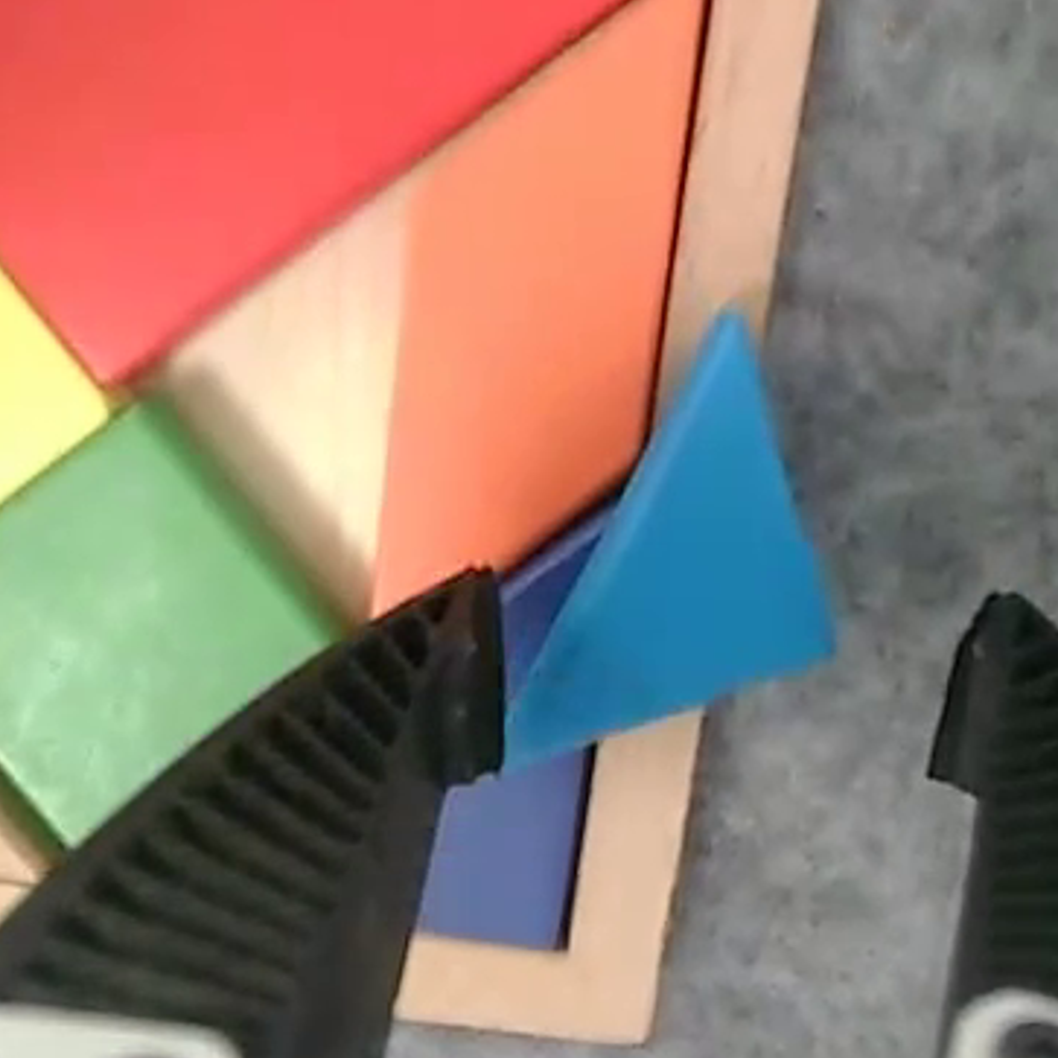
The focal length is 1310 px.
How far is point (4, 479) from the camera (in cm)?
13.1
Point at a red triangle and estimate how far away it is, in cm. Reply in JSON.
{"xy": [150, 71], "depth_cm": 12.5}
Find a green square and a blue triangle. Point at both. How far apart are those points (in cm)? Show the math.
Green square: pixel (123, 604), depth ≈ 13.2 cm
Blue triangle: pixel (695, 604), depth ≈ 12.1 cm
Gap across the image ≈ 5.6 cm
Depth gap = 13.2 - 12.1 = 1.1 cm
Distance = √(gap across the image² + depth gap²) = √(5.6² + 1.1²) = 5.7 cm
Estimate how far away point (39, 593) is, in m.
0.131
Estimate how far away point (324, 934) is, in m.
0.084
